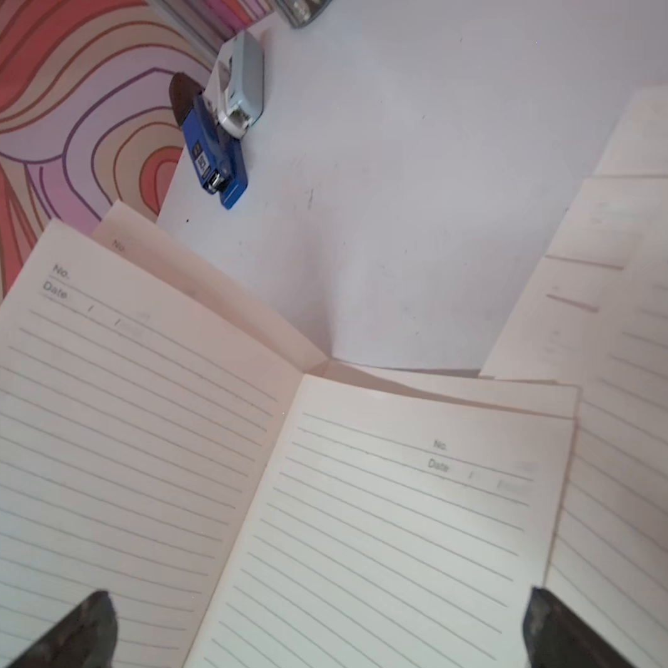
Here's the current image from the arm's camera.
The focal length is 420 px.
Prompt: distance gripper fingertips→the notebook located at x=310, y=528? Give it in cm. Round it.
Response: About 14 centimetres

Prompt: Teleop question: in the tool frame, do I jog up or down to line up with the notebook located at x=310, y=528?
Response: Down

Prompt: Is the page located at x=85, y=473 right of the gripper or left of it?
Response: Left

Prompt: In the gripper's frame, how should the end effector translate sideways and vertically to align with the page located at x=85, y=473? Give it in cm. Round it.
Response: Left by 11 centimetres; down by 4 centimetres

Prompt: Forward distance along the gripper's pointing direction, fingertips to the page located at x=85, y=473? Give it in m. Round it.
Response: About 0.09 metres

